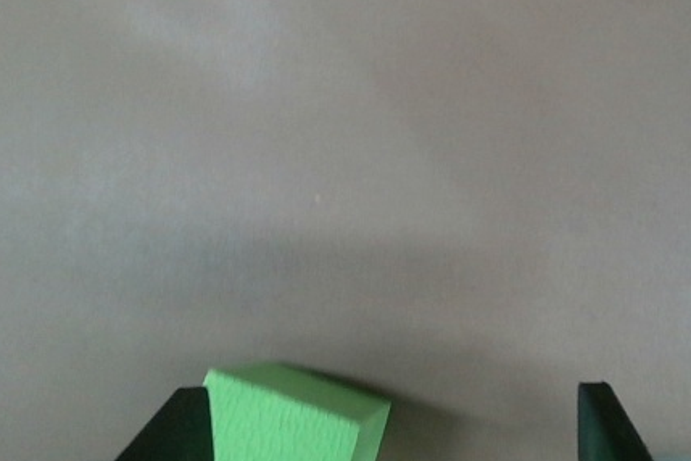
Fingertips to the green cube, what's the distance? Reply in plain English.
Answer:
Around 7.2 cm, I'd say.
